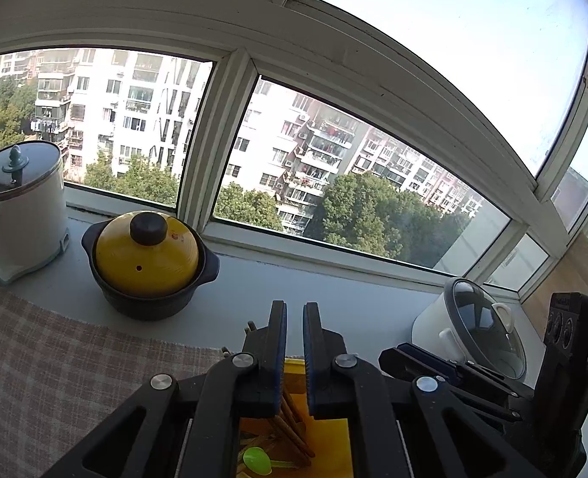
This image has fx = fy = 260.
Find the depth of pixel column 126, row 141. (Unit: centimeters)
About 37 cm.
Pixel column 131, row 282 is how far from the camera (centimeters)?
About 26 cm from the camera.
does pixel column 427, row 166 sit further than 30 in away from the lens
no
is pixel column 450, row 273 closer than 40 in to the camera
yes
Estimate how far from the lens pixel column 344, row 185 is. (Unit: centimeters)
50 cm or so.
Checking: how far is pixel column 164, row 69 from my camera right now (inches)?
The camera is 12 in from pixel column 164, row 69.
